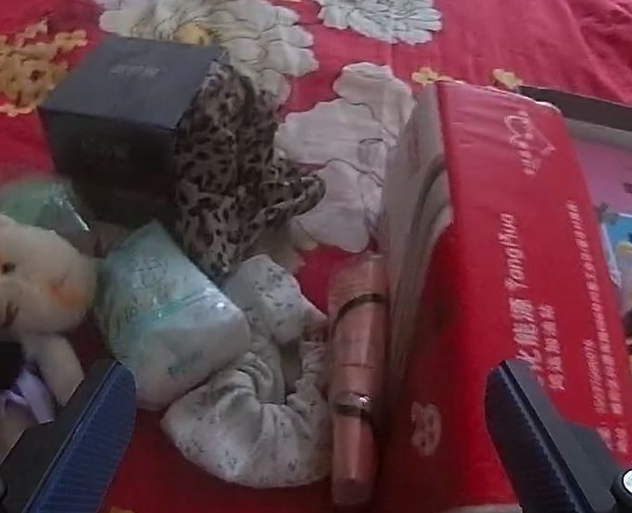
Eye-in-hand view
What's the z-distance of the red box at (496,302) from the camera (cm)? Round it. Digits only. 17
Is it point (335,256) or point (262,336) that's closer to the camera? point (262,336)
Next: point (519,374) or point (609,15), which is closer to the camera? point (519,374)
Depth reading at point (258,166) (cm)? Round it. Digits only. 27
